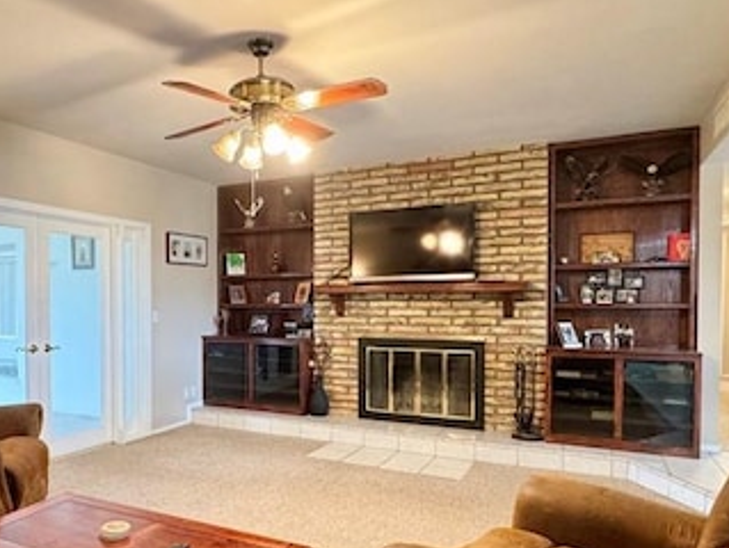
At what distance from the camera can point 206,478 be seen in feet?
13.1

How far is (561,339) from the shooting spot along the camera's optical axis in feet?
17.7

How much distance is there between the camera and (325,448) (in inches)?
199

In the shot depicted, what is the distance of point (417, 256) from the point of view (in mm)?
5593

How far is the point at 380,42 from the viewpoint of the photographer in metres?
3.06

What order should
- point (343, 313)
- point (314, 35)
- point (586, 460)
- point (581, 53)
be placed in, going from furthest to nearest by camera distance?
point (343, 313) → point (586, 460) → point (581, 53) → point (314, 35)

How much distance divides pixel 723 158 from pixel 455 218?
1753 millimetres

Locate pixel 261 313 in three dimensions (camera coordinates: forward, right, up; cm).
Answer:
(643, -113, -43)

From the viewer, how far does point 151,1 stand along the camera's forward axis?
244 centimetres

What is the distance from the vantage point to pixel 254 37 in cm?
285

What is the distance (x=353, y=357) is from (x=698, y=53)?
3401 mm

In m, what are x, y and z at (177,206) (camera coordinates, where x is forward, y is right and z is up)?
(5.70, -1.82, 0.65)

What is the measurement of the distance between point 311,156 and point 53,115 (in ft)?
7.40

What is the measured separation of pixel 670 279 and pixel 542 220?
102 centimetres

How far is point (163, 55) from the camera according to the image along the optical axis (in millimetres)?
2979

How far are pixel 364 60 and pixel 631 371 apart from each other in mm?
3185

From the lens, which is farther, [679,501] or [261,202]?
[261,202]

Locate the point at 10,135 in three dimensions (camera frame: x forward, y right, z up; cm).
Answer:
(387, -244, 96)

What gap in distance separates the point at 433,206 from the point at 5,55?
3685mm

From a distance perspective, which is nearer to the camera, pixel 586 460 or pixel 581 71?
pixel 581 71

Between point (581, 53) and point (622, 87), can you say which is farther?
point (622, 87)

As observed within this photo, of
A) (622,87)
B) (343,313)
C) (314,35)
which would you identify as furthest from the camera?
(343,313)

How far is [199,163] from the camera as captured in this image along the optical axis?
538cm
